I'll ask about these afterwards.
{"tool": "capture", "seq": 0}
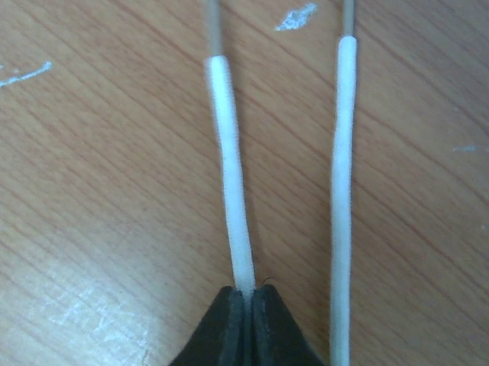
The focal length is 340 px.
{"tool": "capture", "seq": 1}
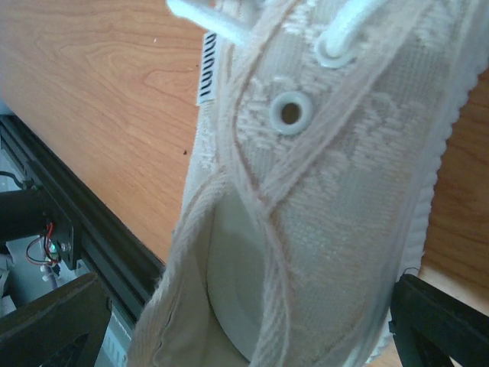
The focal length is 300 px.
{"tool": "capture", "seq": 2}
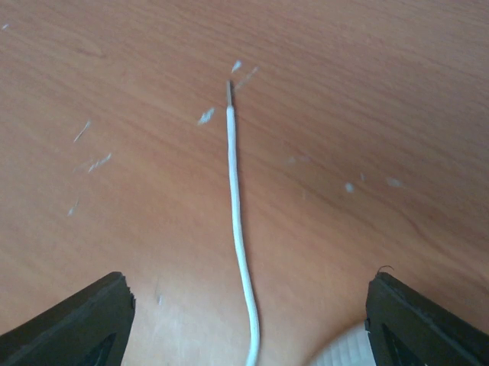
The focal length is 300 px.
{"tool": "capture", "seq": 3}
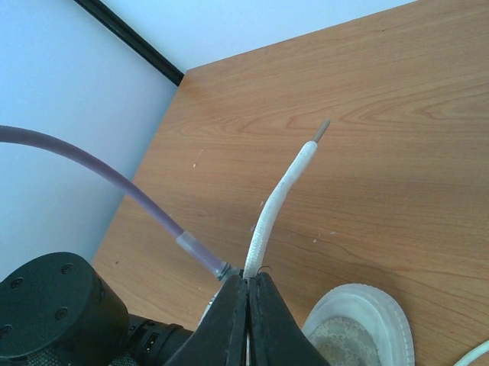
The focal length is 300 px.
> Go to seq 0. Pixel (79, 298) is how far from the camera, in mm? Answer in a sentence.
Pixel (79, 298) sits 100 mm from the camera.
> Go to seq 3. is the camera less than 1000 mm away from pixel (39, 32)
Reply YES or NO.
YES
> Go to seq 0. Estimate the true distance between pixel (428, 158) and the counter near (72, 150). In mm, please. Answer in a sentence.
The vector from pixel (428, 158) to the counter near (72, 150) has a length of 105 mm.
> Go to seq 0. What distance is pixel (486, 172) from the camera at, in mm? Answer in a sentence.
The depth of pixel (486, 172) is 97 mm.
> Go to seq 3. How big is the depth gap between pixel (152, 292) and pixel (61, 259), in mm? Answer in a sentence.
Depth-wise, pixel (152, 292) exceeds pixel (61, 259) by 326 mm.
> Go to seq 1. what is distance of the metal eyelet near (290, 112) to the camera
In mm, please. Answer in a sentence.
The distance between the lens and the metal eyelet near (290, 112) is 70 mm.
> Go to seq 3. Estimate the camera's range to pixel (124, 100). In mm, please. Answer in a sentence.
From the lens, pixel (124, 100) is about 760 mm away.
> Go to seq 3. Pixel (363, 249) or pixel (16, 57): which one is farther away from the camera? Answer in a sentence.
Comparing pixel (363, 249) with pixel (16, 57), the object at greater depth is pixel (16, 57).
